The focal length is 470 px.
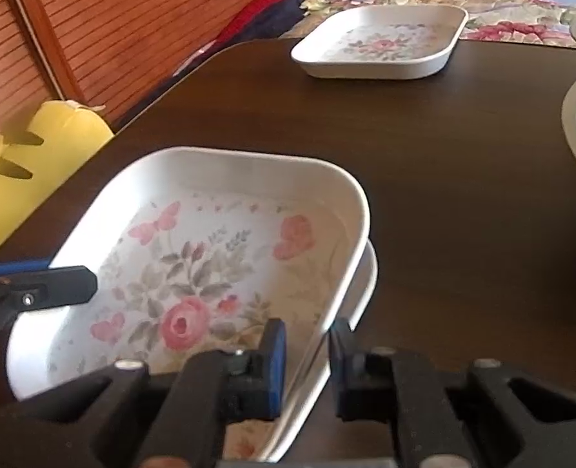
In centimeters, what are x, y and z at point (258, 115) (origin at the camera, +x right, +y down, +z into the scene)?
(-2.4, -9.5, 37.6)

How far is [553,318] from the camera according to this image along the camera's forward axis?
18.0 cm

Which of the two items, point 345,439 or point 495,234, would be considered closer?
point 345,439

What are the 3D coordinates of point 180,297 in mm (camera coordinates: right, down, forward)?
(-42, 25, 184)

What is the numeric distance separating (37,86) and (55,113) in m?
0.17

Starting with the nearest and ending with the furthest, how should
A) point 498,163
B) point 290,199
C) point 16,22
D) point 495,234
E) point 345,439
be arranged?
point 345,439
point 290,199
point 495,234
point 498,163
point 16,22

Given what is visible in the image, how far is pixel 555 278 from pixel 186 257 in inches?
6.44

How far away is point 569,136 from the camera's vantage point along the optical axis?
6.82 inches

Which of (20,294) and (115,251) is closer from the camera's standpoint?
(20,294)

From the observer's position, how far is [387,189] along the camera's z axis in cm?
26.9

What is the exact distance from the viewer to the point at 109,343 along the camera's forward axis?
0.18 meters

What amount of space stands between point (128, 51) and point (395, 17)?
0.69 metres

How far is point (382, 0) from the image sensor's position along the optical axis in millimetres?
1240

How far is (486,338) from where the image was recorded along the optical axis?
18.3 centimetres

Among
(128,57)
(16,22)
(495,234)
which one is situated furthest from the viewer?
(128,57)

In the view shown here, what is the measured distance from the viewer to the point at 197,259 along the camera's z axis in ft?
0.63

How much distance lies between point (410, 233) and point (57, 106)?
0.69 m

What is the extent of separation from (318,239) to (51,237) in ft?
0.81

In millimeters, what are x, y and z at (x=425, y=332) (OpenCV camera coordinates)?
(58, 42, 194)

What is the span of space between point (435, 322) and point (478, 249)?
48mm

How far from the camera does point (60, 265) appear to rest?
193 mm

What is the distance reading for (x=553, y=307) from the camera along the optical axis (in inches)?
7.21

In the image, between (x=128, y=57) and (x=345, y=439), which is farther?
(x=128, y=57)
